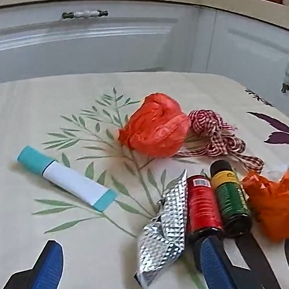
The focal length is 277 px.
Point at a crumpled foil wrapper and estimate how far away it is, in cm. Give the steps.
Position in the image: (161, 234)
Edges: (150, 221), (185, 242)
Span in the image = √((185 − 150)² + (242 − 221)²) = 41 px
Physical span ≈ 2.5 cm
Depth = focal length × physical span ÷ span in the image = 277 × 2.5 ÷ 41 = 16.9 cm
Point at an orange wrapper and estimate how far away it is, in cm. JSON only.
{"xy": [276, 207], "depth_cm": 17.5}
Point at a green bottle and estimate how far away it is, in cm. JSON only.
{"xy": [231, 200], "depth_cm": 18.3}
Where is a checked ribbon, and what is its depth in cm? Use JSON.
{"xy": [215, 138], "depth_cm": 26.2}
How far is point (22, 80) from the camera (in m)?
0.398
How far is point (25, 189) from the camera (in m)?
0.208
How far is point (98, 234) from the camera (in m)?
0.180
